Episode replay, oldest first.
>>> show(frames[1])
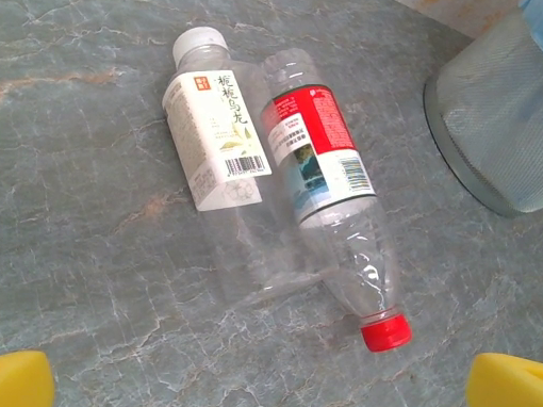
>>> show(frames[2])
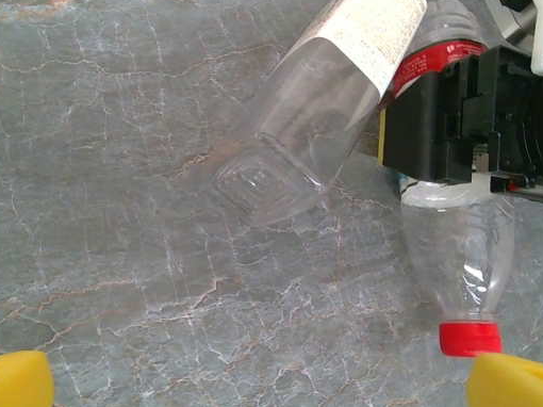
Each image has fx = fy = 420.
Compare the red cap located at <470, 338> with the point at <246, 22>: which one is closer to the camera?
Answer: The red cap located at <470, 338>.
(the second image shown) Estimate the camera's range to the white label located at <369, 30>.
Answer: 21.5 centimetres.
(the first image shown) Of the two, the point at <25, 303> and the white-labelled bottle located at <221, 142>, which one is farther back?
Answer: The white-labelled bottle located at <221, 142>.
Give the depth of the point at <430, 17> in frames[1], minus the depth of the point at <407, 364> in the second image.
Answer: 37.1 centimetres.
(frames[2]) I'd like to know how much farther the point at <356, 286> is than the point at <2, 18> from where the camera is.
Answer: 6.2 centimetres.
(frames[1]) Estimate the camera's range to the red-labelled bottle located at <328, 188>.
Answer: 28.7 centimetres.
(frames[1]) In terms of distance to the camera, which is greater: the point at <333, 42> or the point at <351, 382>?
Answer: The point at <333, 42>.
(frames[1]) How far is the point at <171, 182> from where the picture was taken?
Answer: 28.4 centimetres.
